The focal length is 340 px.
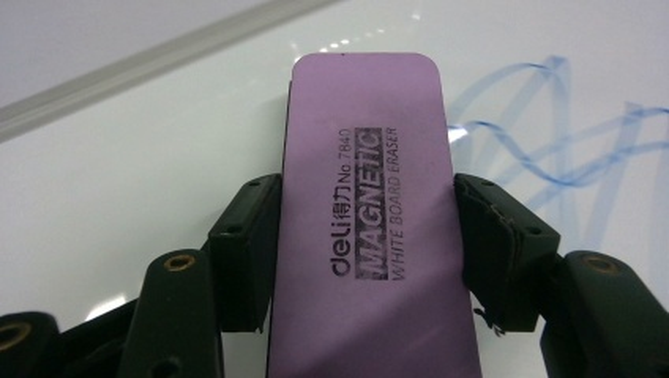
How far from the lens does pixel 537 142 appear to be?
0.137 m

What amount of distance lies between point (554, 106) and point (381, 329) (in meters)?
0.125

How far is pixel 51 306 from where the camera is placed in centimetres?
11.5

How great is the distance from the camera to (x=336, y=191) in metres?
0.089

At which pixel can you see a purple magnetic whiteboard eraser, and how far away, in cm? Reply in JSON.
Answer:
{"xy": [363, 213], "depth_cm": 8.6}

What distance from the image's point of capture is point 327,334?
7.6cm

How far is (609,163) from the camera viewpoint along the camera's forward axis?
13.2 cm

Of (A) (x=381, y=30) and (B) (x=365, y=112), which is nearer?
(B) (x=365, y=112)

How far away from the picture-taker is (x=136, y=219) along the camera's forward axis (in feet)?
0.416

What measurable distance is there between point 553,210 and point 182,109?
0.153 meters

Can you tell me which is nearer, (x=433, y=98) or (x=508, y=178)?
(x=433, y=98)

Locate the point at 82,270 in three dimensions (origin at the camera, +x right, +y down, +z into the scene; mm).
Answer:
(-89, 28, 120)

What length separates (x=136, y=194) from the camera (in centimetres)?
13.1

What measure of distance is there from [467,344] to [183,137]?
0.411 ft

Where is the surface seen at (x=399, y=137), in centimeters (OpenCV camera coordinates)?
(1.8, -1.4, 9.6)

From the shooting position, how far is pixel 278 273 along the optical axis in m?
0.081

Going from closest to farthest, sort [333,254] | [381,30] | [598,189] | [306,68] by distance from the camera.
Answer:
[333,254], [306,68], [598,189], [381,30]
